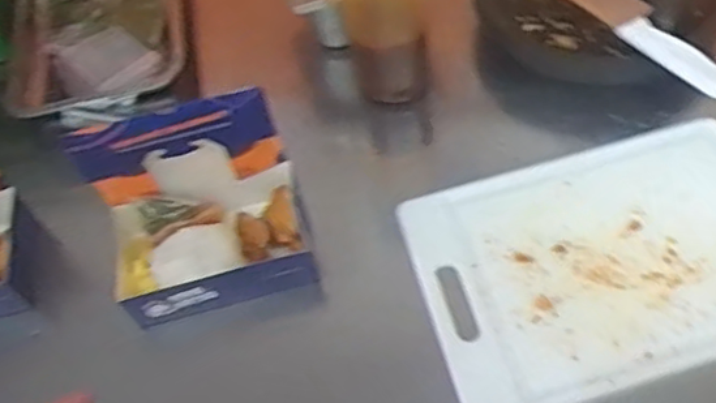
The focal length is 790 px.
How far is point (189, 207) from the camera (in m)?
0.664
